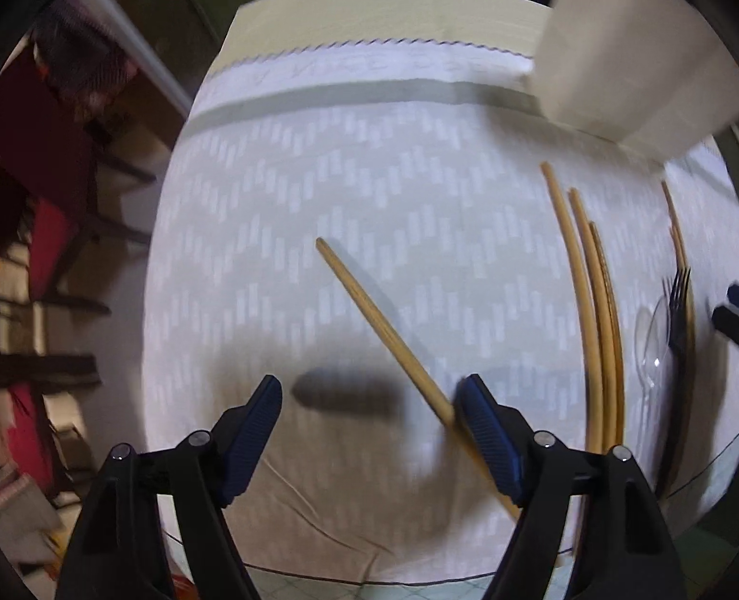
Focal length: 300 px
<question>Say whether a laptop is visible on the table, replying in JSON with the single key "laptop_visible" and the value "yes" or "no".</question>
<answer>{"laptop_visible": "no"}</answer>
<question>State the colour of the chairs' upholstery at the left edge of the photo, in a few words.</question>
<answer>Dark red.</answer>
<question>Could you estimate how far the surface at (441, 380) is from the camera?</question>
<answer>116 mm.</answer>
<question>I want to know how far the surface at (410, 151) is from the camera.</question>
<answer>130 mm.</answer>
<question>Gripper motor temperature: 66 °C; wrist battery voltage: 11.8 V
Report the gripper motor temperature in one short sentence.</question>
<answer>The gripper motor temperature is 66 °C.</answer>
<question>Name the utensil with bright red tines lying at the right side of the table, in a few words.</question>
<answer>It's a black fork, not red.</answer>
